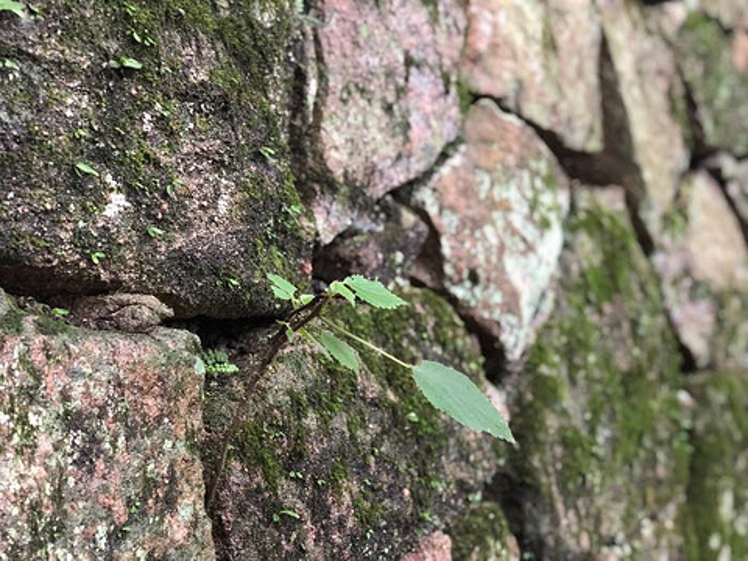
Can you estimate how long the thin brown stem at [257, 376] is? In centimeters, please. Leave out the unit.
14
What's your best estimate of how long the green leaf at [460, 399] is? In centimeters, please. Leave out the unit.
7
